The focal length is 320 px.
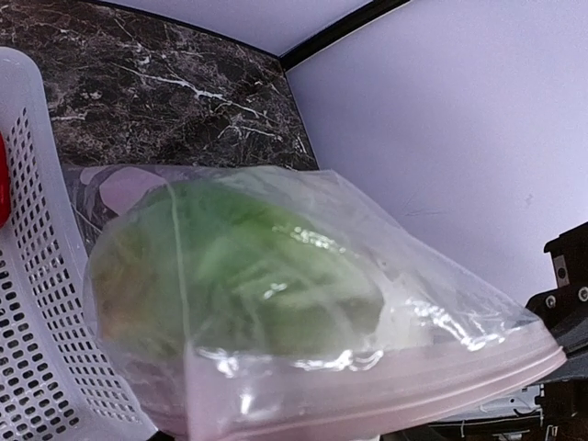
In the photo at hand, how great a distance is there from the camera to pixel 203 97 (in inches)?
17.68

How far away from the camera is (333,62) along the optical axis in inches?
26.77

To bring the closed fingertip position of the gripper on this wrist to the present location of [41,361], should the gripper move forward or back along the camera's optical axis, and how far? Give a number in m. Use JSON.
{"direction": "forward", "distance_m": 0.104}

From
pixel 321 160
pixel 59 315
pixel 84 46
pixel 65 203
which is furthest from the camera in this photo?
pixel 321 160

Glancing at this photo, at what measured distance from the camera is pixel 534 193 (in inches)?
18.96

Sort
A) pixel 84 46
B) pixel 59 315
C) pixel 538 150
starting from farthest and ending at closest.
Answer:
pixel 538 150
pixel 84 46
pixel 59 315

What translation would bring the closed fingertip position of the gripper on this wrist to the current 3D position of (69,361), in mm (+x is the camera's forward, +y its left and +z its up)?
(110, 184, -63)

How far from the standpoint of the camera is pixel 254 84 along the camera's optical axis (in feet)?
1.860

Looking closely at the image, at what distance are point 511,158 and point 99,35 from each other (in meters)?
0.727

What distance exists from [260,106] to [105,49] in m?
0.304

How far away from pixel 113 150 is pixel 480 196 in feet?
2.068

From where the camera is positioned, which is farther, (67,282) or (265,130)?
(265,130)

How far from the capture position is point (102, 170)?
0.956 ft

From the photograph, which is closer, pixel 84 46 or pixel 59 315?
pixel 59 315

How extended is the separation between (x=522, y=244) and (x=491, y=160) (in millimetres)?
181

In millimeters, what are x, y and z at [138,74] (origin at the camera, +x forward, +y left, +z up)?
(362, 199, 198)

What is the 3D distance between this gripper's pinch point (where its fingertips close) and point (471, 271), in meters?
0.619

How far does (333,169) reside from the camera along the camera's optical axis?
727 mm

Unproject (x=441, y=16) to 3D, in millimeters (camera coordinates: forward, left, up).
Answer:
(525, -336, 442)

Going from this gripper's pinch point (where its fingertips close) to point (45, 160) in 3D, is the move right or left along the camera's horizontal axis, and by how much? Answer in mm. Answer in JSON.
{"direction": "left", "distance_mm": 163}

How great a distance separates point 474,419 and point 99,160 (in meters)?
0.911

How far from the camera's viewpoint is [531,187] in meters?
0.484

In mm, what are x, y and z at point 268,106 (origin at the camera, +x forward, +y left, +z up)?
(583, 33, 223)

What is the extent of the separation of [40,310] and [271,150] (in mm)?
441

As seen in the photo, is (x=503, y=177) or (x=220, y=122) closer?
(x=220, y=122)

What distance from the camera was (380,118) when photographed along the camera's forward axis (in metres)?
0.644

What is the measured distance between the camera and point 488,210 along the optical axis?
0.543 meters
